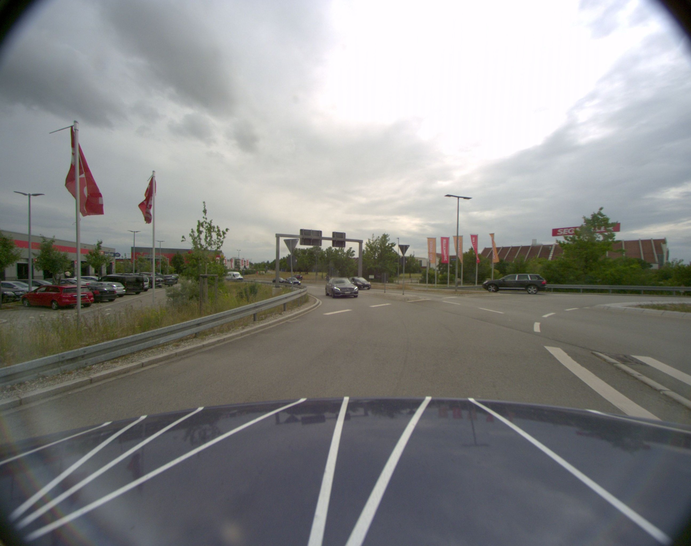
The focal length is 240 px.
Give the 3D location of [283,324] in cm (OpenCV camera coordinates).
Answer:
(-201, 154, 773)

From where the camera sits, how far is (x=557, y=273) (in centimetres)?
2898

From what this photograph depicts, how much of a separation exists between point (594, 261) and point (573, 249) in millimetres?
2416

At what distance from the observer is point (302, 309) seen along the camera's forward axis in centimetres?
1086

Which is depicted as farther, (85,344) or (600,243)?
(600,243)

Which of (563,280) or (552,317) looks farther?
(563,280)

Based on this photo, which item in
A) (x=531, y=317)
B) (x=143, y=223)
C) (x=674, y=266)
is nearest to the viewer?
(x=531, y=317)

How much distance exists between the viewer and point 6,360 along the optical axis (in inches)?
180

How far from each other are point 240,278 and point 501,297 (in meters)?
62.0

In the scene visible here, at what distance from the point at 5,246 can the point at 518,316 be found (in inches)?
1135

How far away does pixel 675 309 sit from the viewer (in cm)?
1127

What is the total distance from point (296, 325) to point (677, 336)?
10.6 meters

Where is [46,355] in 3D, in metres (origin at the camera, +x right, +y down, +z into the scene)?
(-6.04, 1.60, 4.88)

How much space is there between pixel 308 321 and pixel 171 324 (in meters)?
4.32

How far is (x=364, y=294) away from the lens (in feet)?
66.4

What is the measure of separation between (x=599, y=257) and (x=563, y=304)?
2516 centimetres

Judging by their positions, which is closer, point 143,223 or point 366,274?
point 143,223

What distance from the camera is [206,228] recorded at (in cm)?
1019

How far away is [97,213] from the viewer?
33.2ft

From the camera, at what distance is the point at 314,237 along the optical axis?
31784 mm

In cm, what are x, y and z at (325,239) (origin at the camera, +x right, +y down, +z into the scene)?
(-290, -482, 3238)

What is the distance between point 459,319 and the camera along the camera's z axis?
8631 millimetres

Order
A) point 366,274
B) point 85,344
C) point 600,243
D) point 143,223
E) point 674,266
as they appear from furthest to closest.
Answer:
1. point 366,274
2. point 674,266
3. point 600,243
4. point 143,223
5. point 85,344
